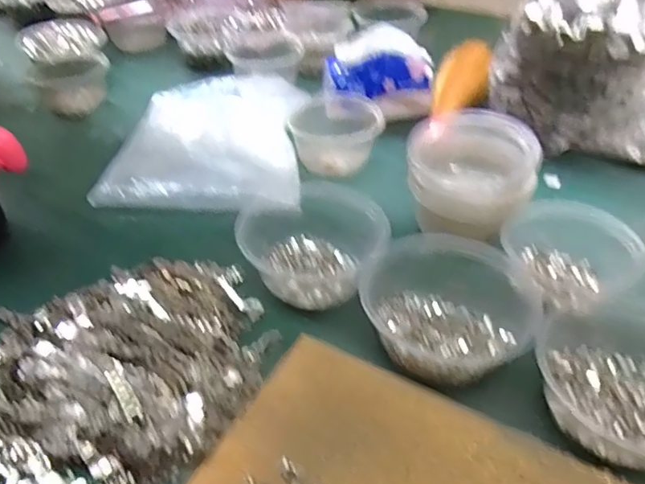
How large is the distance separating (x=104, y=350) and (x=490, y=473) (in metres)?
0.286

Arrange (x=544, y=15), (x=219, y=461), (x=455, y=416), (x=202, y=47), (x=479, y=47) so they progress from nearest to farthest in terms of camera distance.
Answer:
(x=219, y=461) < (x=455, y=416) < (x=544, y=15) < (x=479, y=47) < (x=202, y=47)

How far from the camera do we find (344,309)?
0.510 meters

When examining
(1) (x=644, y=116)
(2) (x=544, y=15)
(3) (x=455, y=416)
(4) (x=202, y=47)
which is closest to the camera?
(3) (x=455, y=416)

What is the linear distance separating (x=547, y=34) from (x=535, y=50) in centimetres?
2.2

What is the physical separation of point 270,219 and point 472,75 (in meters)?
0.391

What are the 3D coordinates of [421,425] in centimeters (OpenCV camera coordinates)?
(7.4, 13.8, 40.5)

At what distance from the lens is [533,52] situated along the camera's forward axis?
650 mm

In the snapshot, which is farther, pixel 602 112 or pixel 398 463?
pixel 602 112

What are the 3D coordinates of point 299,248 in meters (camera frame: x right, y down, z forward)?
(-0.024, 0.007, 0.553)

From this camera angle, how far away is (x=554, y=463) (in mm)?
378

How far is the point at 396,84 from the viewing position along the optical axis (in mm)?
761

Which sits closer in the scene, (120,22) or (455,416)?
(455,416)

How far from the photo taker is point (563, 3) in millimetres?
639

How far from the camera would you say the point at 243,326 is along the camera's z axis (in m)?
0.477

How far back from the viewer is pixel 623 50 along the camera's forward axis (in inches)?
24.31

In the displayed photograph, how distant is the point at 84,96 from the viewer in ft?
2.587

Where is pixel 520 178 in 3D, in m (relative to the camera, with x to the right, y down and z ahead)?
(0.184, -0.058, 0.523)

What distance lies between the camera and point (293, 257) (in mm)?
542

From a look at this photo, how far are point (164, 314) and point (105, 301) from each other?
0.047 m

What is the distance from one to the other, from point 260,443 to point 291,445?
22 millimetres

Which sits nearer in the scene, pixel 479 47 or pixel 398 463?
pixel 398 463

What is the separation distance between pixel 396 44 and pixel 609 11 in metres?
0.238
